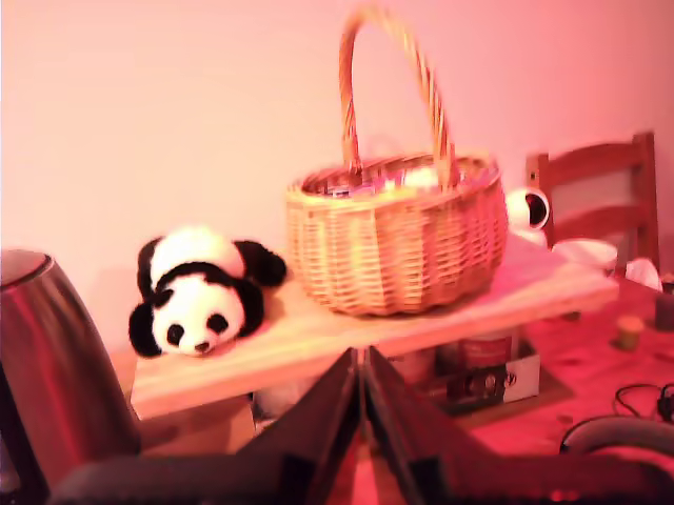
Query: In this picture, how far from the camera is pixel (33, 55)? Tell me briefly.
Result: 54.1 centimeters or so.
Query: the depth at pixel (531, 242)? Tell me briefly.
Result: About 58.6 centimeters from the camera.
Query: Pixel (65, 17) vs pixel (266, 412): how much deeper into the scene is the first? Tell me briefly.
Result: Close to 8.8 centimeters.
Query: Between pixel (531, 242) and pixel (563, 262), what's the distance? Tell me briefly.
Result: Straight line: 6.7 centimeters.
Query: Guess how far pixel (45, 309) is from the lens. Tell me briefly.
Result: 40.9 centimeters, roughly.
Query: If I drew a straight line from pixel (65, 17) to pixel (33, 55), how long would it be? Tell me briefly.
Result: About 5.7 centimeters apart.
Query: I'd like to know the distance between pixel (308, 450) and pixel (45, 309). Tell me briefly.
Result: That's roughly 41.5 centimeters.
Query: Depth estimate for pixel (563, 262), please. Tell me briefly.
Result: Pixel (563, 262) sits about 52.5 centimeters away.
